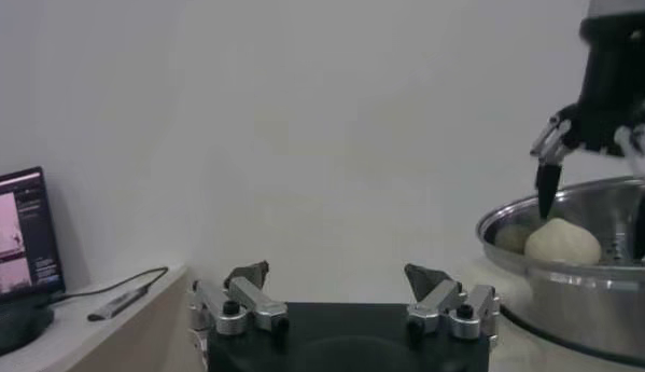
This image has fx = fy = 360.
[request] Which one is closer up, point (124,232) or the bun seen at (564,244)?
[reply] The bun seen at (564,244).
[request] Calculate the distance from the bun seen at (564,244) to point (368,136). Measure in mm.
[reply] 368 mm.
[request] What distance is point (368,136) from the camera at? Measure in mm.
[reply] 676 mm.
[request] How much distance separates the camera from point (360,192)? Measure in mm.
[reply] 687 mm.
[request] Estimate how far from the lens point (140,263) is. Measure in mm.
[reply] 725 mm.
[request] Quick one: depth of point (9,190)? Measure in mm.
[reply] 699 mm.
